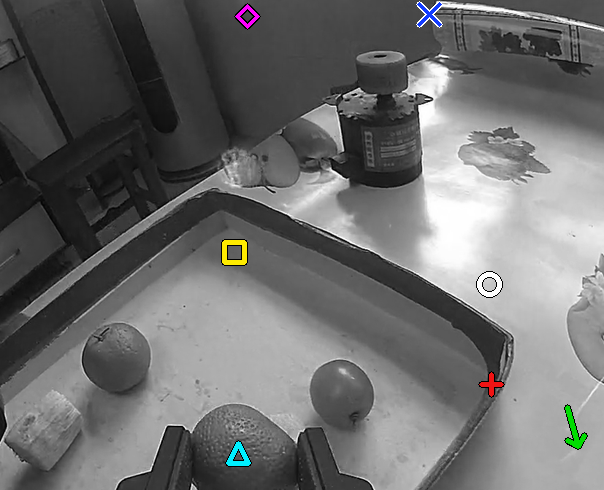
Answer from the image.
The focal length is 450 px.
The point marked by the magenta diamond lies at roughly 170.4 cm from the camera.
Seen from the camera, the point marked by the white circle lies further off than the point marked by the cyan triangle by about 12.5 cm.
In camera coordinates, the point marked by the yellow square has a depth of 27.4 cm.
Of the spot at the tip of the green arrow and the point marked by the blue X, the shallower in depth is the spot at the tip of the green arrow.
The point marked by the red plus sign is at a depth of 16.1 cm.
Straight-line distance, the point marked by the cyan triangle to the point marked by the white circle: 17.6 cm.
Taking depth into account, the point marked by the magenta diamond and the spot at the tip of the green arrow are 189.8 cm apart.
